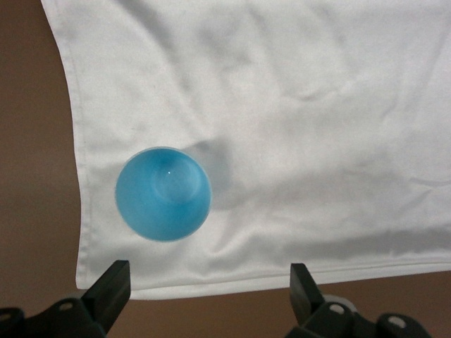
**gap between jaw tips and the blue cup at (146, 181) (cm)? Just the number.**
10.0

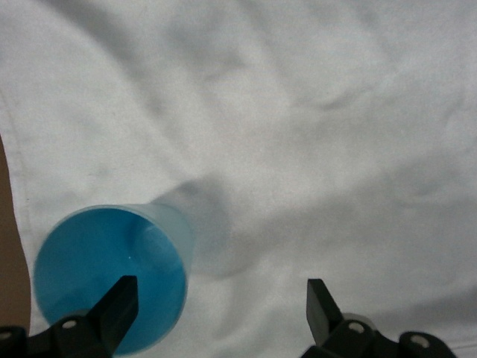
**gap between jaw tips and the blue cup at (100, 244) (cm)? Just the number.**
8.6

